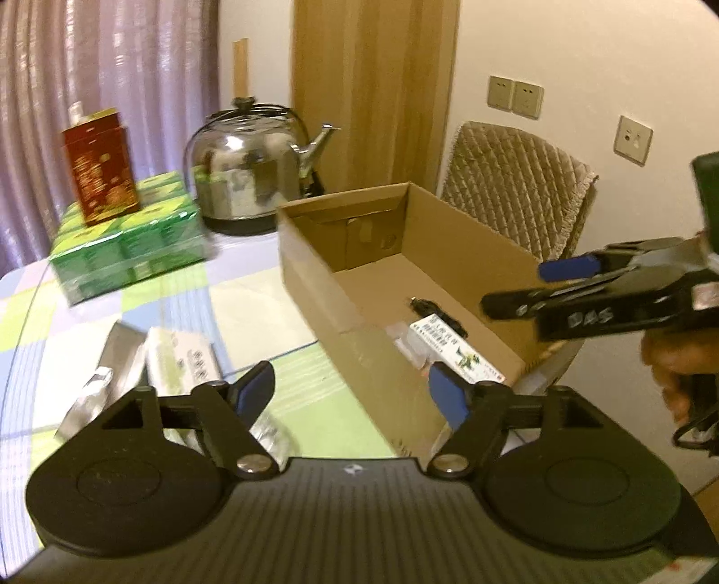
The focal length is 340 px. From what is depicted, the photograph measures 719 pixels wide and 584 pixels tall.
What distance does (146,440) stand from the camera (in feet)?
0.192

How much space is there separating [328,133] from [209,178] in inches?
8.99

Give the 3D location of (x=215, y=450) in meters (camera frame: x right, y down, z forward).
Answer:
(-0.031, 0.037, 0.064)

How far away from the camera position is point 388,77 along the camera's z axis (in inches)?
28.85

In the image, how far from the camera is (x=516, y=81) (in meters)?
0.672

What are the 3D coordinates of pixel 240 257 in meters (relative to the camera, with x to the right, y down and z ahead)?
(-0.190, -0.048, 0.539)

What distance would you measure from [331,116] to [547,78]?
544 mm

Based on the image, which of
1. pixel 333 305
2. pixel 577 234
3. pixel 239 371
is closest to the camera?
pixel 333 305

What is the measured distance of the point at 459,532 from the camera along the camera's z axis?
4.1 cm

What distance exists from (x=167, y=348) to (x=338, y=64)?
0.683 meters

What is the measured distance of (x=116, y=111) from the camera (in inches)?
13.96

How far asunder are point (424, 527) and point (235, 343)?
381mm

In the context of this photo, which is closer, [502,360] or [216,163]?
[502,360]

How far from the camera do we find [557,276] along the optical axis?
0.230m

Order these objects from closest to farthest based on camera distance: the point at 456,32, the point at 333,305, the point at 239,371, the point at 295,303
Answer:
the point at 333,305
the point at 239,371
the point at 295,303
the point at 456,32

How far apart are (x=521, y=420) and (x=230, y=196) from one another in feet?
1.914

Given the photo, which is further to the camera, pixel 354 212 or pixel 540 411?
pixel 354 212

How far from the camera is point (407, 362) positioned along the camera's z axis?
21.5 cm

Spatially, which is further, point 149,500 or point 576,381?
point 576,381

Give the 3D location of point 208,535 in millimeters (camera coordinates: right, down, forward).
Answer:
(-23, 40, 39)

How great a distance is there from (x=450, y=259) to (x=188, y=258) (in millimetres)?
407

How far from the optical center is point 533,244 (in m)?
0.721

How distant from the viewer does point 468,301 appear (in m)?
0.451
